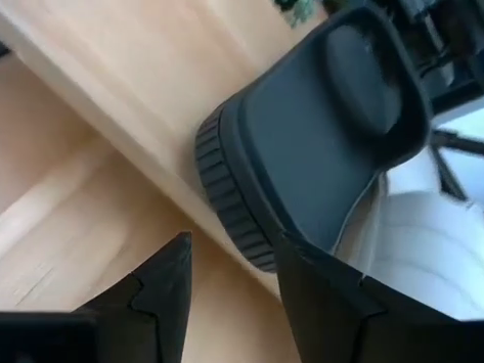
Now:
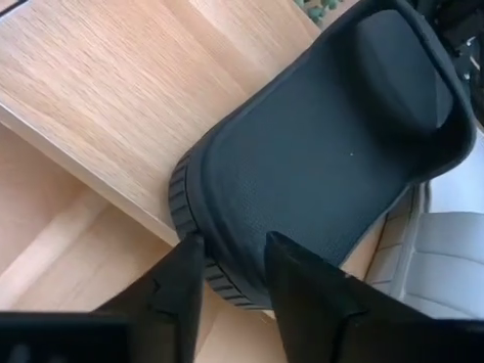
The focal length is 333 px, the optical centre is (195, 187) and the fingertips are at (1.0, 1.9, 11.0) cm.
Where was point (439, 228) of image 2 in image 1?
[399, 207]
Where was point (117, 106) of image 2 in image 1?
[132, 60]
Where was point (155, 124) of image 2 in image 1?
[167, 85]
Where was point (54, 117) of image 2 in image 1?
[74, 55]
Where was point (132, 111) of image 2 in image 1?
[146, 68]
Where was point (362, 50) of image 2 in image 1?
[329, 59]
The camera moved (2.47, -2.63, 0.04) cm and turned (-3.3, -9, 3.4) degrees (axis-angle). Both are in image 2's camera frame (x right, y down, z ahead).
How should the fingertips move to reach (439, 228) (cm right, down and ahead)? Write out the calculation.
Same point in image 1: (399, 207)
Lens distortion: small
Without the rotation = (399, 207) rotated by (3.3, 9, -3.4) degrees = (479, 174)
Shift in y = 174 - 228 = -54 px
Pixels from centre = 174 - 187 = -13 px
Depth = (focal length * move down - pixels from centre * move ahead) / shift = (333 * (-2.63) - (-13) * 0.04) / (-54) = (-875.79 - (-0.52)) / (-54) = -875.27 / (-54) = 16.2 cm
Right of the camera = (x - centre x) * depth / focal length = (439 - 195) * 16.2 / 333 = 11.9 cm
Down from the camera = (y - centre y) * depth / focal length = (228 - 187) * 16.2 / 333 = 2.0 cm
Offset = (right, down, depth) - fingertips = (11.9, 2.0, 16.2) - (1.0, 1.9, 11.0) = (10.9, 0.1, 5.2) cm
Between the fingers? no
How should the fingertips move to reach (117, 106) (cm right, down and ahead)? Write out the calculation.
Same point in image 1: (132, 60)
Lens distortion: small
Without the rotation = (132, 60) rotated by (3.3, 9, -3.4) degrees = (176, 43)
Shift in y = 43 - 106 = -63 px
Pixels from centre = 43 - 187 = -144 px
Depth = (focal length * move down - pixels from centre * move ahead) / shift = (333 * (-2.63) - (-144) * 0.04) / (-63) = (-875.79 - (-5.76)) / (-63) = -870.03 / (-63) = 13.8 cm
Right of the camera = (x - centre x) * depth / focal length = (117 - 195) * 13.8 / 333 = -3.2 cm
Down from the camera = (y - centre y) * depth / focal length = (106 - 187) * 13.8 / 333 = -3.4 cm
Offset = (right, down, depth) - fingertips = (-3.2, -3.4, 13.8) - (1.0, 1.9, 11.0) = (-4.2, -5.3, 2.8) cm
Between the fingers? no
